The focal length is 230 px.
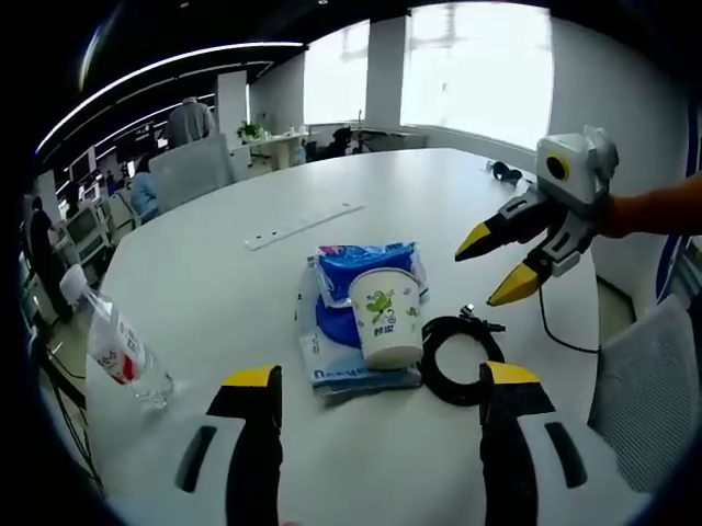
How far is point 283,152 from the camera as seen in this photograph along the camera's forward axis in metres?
3.12

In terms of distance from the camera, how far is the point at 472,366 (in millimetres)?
221

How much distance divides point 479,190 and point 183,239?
93.0 centimetres

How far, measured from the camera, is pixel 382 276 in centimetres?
22.2

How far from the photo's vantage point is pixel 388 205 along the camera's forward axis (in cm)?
56.1

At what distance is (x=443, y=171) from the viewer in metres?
0.92

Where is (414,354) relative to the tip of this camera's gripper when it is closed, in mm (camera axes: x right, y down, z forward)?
(38, 23, 66)

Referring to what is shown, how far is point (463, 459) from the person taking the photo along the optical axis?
14.1 cm

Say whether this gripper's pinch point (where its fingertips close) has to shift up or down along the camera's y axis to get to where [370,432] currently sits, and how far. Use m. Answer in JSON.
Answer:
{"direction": "down", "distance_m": 0.092}

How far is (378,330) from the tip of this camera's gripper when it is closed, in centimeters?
6.3

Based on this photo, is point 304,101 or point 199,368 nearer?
point 199,368

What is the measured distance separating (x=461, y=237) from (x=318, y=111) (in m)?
4.01

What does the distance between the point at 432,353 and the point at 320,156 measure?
2567 millimetres

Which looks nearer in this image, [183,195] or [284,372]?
[284,372]

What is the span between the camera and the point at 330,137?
2.41 m

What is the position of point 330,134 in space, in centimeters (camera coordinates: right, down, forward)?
(-50.9, -162.9, 241.0)

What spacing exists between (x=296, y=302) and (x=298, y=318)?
0.04m

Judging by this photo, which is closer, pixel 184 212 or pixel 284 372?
pixel 284 372

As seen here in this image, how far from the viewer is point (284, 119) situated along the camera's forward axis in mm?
3870

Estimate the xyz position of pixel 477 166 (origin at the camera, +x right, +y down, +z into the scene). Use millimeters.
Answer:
(609, -607, 1160)

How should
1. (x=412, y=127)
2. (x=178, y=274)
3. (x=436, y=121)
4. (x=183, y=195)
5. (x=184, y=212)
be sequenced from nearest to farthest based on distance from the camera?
1. (x=178, y=274)
2. (x=184, y=212)
3. (x=183, y=195)
4. (x=436, y=121)
5. (x=412, y=127)

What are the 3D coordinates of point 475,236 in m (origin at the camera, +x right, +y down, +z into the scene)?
(0.105, -0.035, 0.220)

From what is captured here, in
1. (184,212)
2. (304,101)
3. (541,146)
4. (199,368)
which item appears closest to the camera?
(541,146)

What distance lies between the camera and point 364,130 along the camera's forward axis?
8.054ft

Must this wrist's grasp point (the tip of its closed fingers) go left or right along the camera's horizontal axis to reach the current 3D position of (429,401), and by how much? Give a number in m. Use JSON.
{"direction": "right", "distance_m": 0.056}

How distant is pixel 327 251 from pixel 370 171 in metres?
0.64

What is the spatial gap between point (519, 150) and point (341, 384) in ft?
7.88
